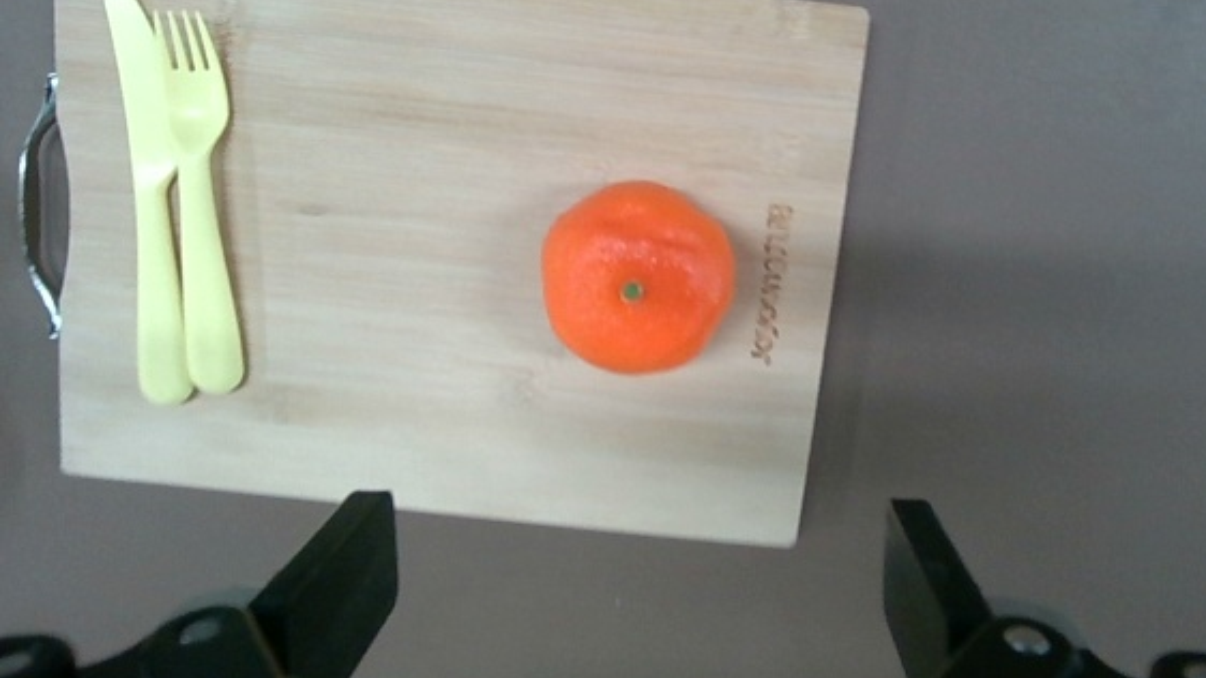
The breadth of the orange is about seven centimetres.
